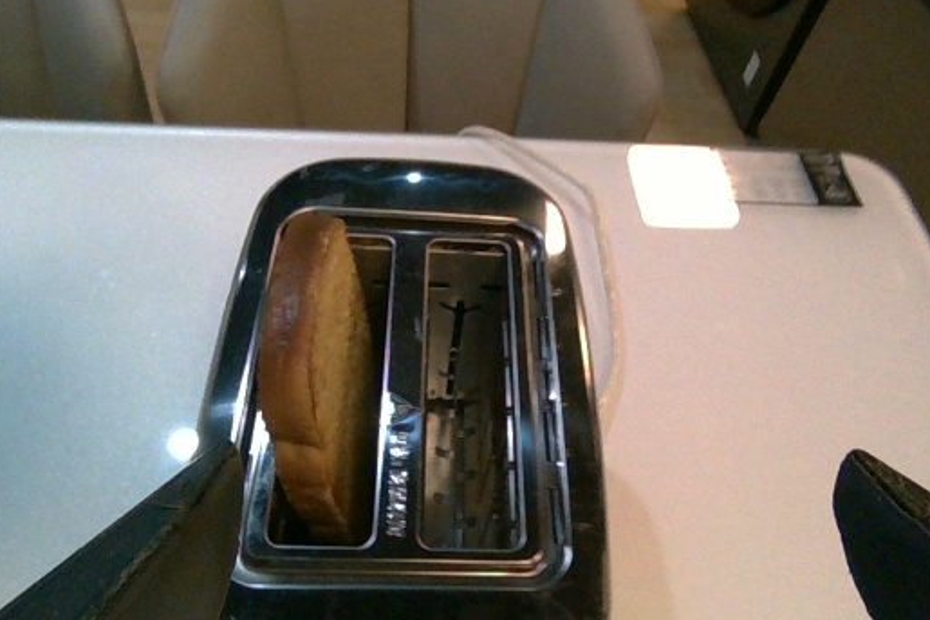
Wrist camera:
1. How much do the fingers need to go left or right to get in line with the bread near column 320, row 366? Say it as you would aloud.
Left by seven centimetres.
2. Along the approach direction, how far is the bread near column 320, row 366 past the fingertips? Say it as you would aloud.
Fourteen centimetres.
